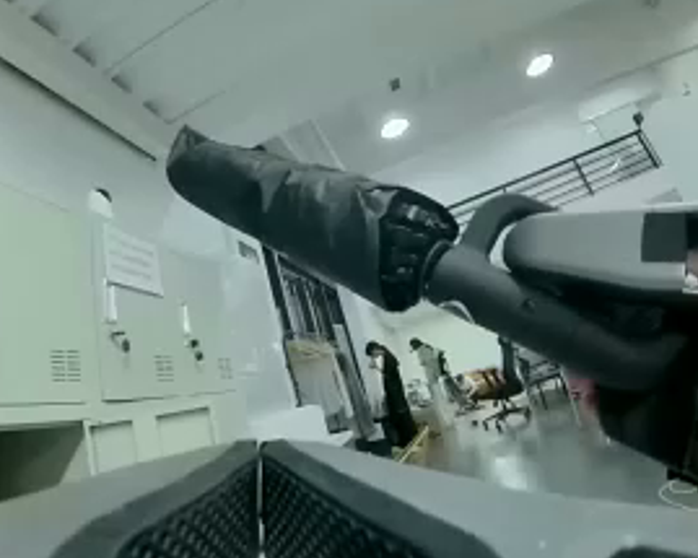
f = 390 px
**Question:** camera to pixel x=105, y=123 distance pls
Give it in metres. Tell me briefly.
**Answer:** Along the camera's viewing axis, pixel x=105, y=123 is 1.50 metres out.

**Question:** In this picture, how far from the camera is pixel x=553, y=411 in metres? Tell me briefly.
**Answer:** In this image, the depth of pixel x=553, y=411 is roughly 4.77 metres.

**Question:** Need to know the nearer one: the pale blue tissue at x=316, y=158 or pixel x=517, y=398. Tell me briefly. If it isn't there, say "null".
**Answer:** null

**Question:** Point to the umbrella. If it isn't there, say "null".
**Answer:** x=299, y=211

